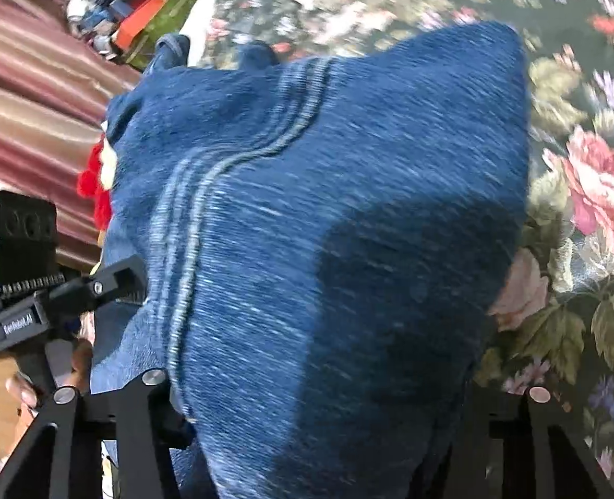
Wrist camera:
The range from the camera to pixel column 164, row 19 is 1086 mm.
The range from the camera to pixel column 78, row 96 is 1307 mm.
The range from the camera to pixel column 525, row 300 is 114 mm.
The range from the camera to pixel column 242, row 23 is 385 mm.
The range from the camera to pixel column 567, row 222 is 104 mm.
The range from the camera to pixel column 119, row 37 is 1065 mm.
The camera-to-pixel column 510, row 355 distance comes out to 114 mm.
